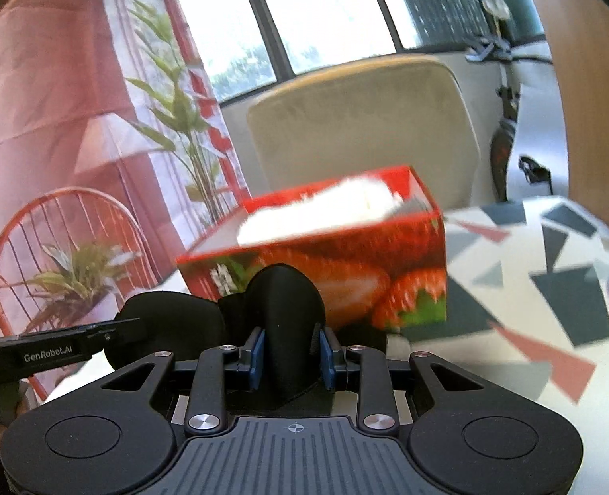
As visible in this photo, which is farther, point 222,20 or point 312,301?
point 222,20

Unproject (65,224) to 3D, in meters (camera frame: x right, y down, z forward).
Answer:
(-0.462, -0.052, 0.439)

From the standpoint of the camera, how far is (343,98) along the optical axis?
0.45 meters

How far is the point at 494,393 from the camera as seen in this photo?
5.8 centimetres

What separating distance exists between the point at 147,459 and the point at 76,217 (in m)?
0.61

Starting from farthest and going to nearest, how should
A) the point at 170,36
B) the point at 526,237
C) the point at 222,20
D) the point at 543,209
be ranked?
the point at 222,20 > the point at 170,36 > the point at 543,209 > the point at 526,237

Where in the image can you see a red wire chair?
[67, 241]

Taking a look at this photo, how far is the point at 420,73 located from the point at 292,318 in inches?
18.00

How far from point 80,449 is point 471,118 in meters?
1.92

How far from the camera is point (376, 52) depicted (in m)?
1.50

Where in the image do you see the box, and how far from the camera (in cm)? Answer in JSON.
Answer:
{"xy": [346, 261], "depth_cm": 28.7}

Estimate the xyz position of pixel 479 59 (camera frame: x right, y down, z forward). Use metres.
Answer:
(0.695, -0.749, 0.845)

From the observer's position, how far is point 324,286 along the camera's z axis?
305 millimetres

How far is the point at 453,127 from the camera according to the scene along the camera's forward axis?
0.47 meters

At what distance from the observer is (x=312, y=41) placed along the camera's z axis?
1523 millimetres

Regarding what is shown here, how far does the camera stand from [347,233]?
273mm

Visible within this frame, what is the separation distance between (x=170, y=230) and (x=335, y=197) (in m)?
0.51

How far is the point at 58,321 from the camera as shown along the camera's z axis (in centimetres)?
40.2

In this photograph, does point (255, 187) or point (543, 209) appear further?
point (255, 187)
